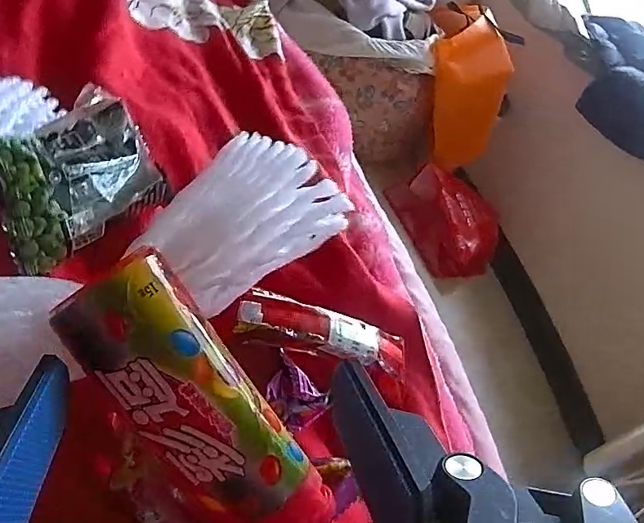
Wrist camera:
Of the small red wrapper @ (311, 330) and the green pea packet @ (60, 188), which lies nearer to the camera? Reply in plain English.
The green pea packet is closest.
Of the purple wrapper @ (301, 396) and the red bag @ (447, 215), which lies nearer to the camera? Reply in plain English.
The purple wrapper is closest.
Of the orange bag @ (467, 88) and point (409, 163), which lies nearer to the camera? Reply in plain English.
The orange bag @ (467, 88) is closest.
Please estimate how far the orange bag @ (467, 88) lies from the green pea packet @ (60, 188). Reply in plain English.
I'd say 132 cm.
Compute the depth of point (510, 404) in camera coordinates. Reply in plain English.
I'd estimate 120 cm.
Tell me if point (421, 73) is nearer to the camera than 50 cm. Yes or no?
No
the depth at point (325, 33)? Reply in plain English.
Depth: 124 cm.
